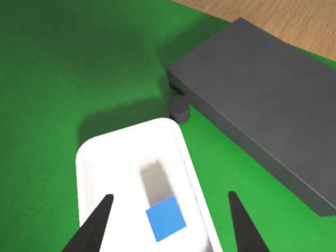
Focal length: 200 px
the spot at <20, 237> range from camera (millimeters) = 223
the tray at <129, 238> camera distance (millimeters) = 204
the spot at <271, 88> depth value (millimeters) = 224
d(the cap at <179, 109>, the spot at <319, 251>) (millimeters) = 204
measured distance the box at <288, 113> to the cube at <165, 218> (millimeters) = 170
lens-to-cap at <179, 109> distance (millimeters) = 239
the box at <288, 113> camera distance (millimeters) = 206
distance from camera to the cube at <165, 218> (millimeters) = 181
